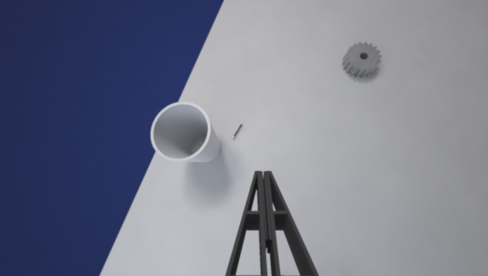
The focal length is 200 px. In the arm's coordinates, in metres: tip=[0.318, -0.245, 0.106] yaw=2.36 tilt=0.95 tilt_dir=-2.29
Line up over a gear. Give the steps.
Gear: at (359, 64)
Spot straight below the gripper: (264, 183)
Gap right in the picture ~ 0.145 m
Gap up in the picture ~ 0.169 m
Picture right, in the arm's axes = (cos(yaw), sin(yaw)) = (cos(2.36), sin(2.36)) = (-0.710, 0.704)
Picture up, in the arm's axes = (-sin(yaw), cos(yaw)) = (-0.704, -0.710)
Move = gap right * picture right + gap up * picture up = 0.145 * (-0.710, 0.704) + 0.169 * (-0.704, -0.710) = (-0.222, -0.018) m
Goal = tip + move = (0.318, -0.245) + (-0.222, -0.018) = (0.096, -0.263) m
Length of the move = sqrt((-0.222)**2 + (-0.018)**2) = 0.223 m
Lined up to begin with (within 0.02 m)? 0.223 >= 0.02, so no
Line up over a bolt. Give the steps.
Bolt: at (237, 131)
Spot straight below the gripper: (264, 183)
Gap right in the picture ~ -0.039 m
Gap up in the picture ~ 0.079 m
Picture right, in the arm's axes = (cos(yaw), sin(yaw)) = (cos(2.36), sin(2.36)) = (-0.710, 0.704)
Picture up, in the arm's axes = (-sin(yaw), cos(yaw)) = (-0.704, -0.710)
Move = gap right * picture right + gap up * picture up = -0.039 * (-0.710, 0.704) + 0.079 * (-0.704, -0.710) = (-0.028, -0.084) m
Goal = tip + move = (0.318, -0.245) + (-0.028, -0.084) = (0.290, -0.329) m
Length of the move = sqrt((-0.028)**2 + (-0.084)**2) = 0.089 m
Lined up to begin with (within 0.02 m)? 0.089 >= 0.02, so no
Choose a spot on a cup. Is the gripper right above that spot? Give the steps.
Cup: at (184, 134)
Spot straight below the gripper: (264, 183)
Gap right in the picture ~ -0.111 m
Gap up in the picture ~ 0.070 m
Picture right, in the arm's axes = (cos(yaw), sin(yaw)) = (cos(2.36), sin(2.36)) = (-0.710, 0.704)
Picture up, in the arm's axes = (-sin(yaw), cos(yaw)) = (-0.704, -0.710)
Move = gap right * picture right + gap up * picture up = -0.111 * (-0.710, 0.704) + 0.070 * (-0.704, -0.710) = (0.030, -0.128) m
Goal = tip + move = (0.318, -0.245) + (0.030, -0.128) = (0.348, -0.373) m
Length of the move = sqrt(0.030**2 + (-0.128)**2) = 0.131 m
Lined up (within 0.02 m)? 0.131 >= 0.02, so no
